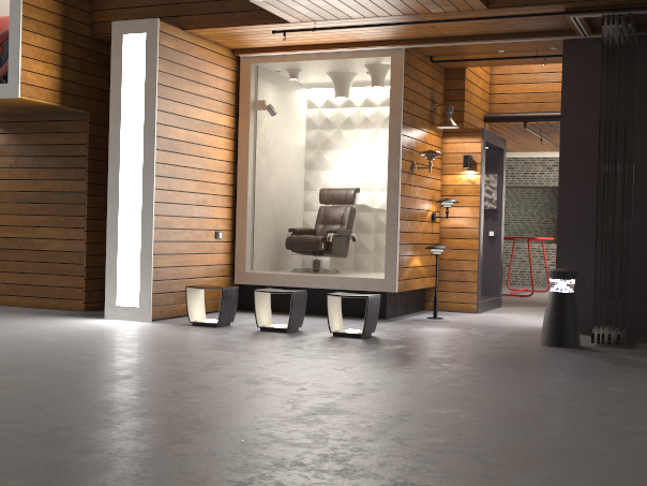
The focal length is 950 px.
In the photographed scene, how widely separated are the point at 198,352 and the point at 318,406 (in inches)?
91.5

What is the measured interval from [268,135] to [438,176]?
219 cm

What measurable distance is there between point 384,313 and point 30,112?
4591mm

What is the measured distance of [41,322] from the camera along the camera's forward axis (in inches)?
365

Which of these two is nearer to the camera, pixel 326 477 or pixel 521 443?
pixel 326 477

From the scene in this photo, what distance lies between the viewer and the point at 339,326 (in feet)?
29.5

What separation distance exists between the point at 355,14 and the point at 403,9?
0.51 meters

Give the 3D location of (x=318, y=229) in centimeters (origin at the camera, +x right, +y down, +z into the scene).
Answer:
(-6, -18, 1212)

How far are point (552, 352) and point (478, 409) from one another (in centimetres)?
297

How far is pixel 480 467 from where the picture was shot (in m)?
3.97

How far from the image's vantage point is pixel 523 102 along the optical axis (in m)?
13.1

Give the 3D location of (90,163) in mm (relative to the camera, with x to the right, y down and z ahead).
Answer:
(-2606, -886, 10553)

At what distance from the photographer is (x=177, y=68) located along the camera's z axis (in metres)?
9.97

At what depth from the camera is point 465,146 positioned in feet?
39.2

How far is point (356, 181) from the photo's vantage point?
40.8ft

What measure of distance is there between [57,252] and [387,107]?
14.9 ft

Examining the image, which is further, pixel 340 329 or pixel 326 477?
pixel 340 329

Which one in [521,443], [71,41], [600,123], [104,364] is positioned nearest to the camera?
[521,443]

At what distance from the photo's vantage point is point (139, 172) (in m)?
9.68

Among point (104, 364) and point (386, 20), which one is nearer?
point (104, 364)

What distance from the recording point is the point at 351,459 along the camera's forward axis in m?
4.02

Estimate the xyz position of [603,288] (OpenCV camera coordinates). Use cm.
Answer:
(260, 42, 887)

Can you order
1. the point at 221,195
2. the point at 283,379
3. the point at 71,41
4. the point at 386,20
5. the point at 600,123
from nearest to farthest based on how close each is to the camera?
the point at 283,379 < the point at 600,123 < the point at 386,20 < the point at 71,41 < the point at 221,195
